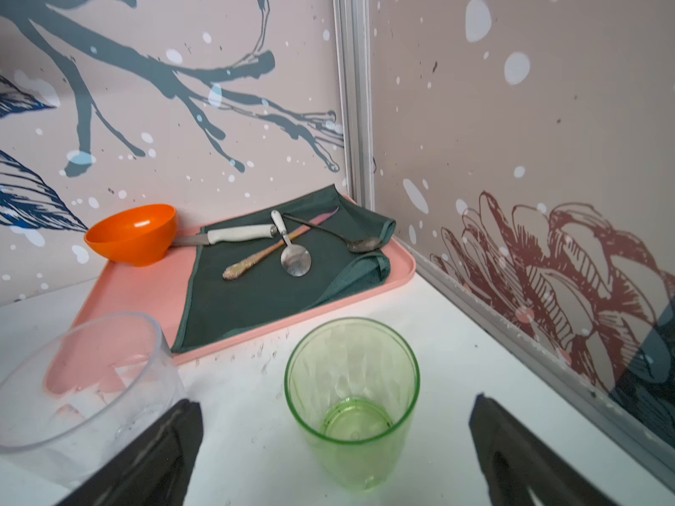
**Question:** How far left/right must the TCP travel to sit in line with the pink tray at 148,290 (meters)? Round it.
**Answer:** left: 0.24

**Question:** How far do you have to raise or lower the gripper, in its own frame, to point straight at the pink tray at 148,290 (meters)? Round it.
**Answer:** down: 0.12

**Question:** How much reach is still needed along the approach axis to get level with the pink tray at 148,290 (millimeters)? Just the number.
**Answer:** 237

